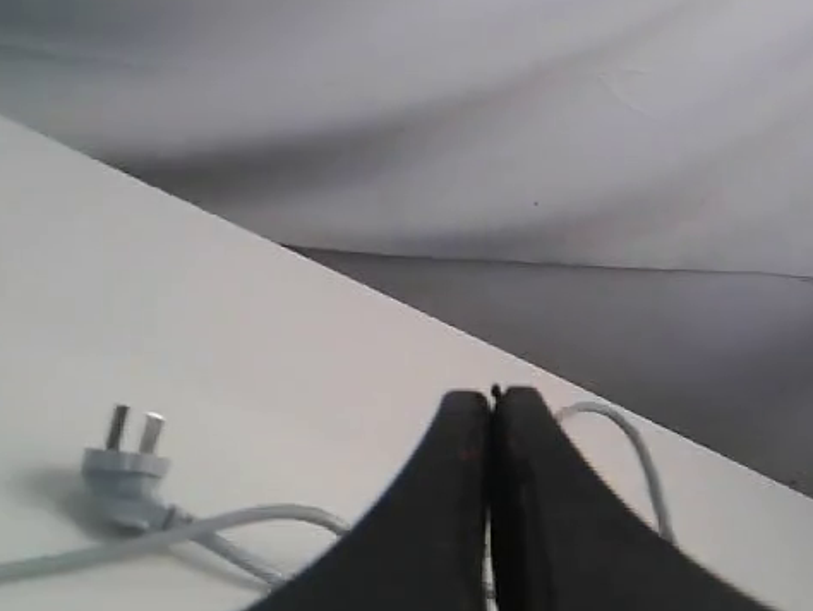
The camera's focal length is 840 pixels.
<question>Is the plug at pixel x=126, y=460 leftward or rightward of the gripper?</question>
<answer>left</answer>
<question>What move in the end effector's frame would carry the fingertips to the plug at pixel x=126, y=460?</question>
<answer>left 156 mm, then down 138 mm, then forward 212 mm</answer>
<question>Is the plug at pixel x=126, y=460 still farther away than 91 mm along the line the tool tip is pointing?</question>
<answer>yes</answer>
